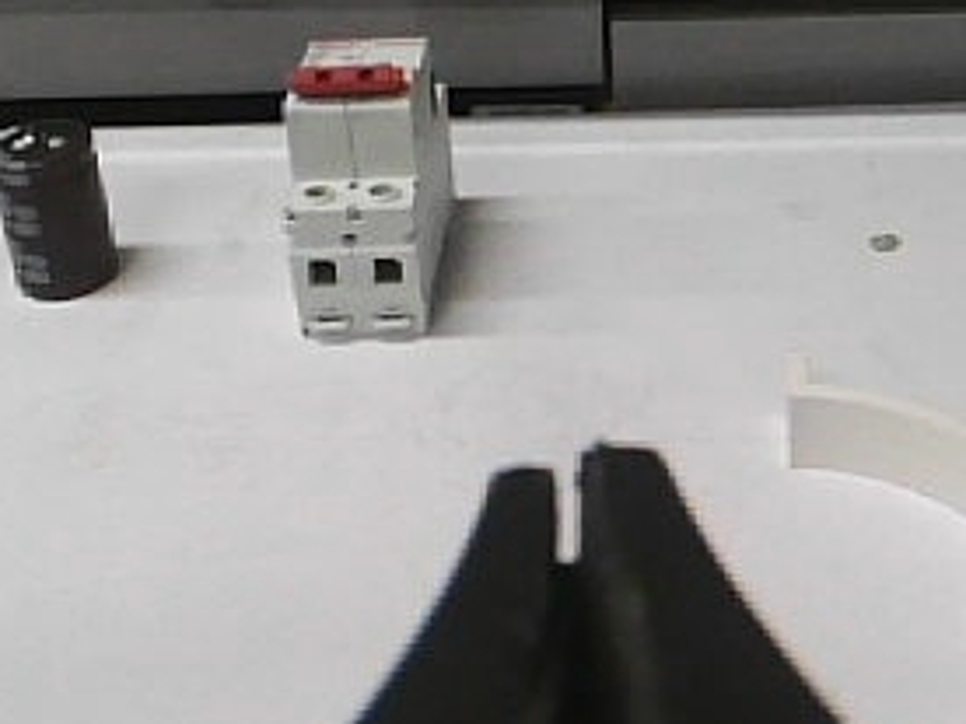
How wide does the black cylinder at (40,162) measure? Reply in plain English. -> The real width of the black cylinder at (40,162) is roughly 2.9 cm.
